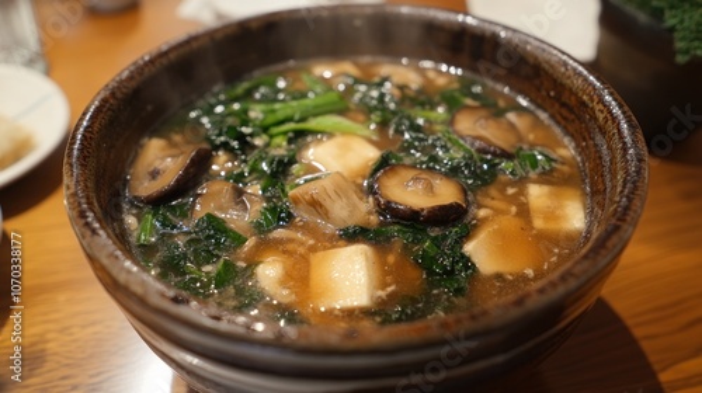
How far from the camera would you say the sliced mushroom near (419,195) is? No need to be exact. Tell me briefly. Roughly 34 centimetres from the viewpoint.
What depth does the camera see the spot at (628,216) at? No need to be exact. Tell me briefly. It's about 29 centimetres away.
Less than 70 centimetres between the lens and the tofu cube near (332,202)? yes
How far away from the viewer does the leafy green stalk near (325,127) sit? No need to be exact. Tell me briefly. I'd say 38 centimetres.
